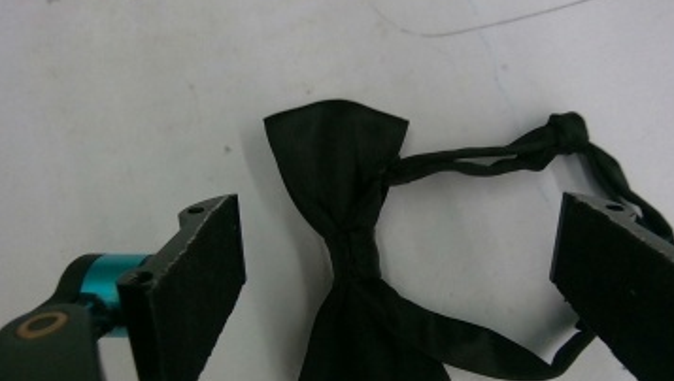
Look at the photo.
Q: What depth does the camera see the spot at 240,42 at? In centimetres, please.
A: around 15.3 centimetres
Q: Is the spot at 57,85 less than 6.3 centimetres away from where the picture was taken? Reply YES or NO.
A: NO
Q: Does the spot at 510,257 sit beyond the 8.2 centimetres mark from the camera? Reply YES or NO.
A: YES
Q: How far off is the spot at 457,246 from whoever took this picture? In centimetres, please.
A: around 14.0 centimetres
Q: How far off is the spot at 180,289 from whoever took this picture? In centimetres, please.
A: around 7.0 centimetres
